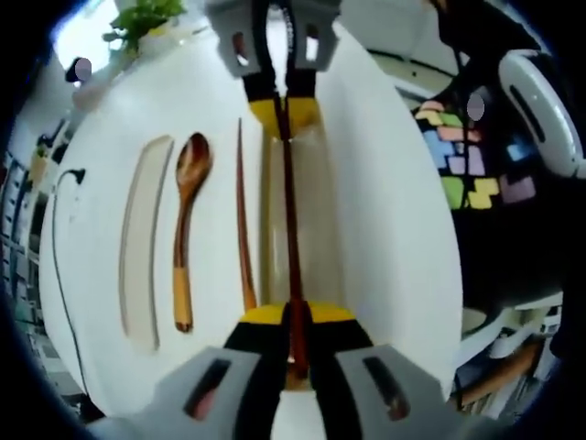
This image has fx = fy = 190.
Input: Which one's nearer, the spot at (280, 274) or the spot at (195, 211)?
Output: The spot at (280, 274), I think.
Input: how far away is the spot at (195, 257) from the camera in this shot
Output: 13.9 centimeters, roughly.
Input: Of the spot at (195, 108) and the spot at (338, 210), which has the smaller depth?
Output: The spot at (338, 210) is closest.
Input: Could you estimate how far the spot at (341, 246) is from the camera?
Output: I'd say 13.4 centimeters.
Input: Please report the distance between the lens and the spot at (197, 139).
Output: Looks like 15.9 centimeters.
Input: Estimate the true distance between the spot at (195, 211) and the spot at (338, 210).
Output: roughly 12.2 centimeters
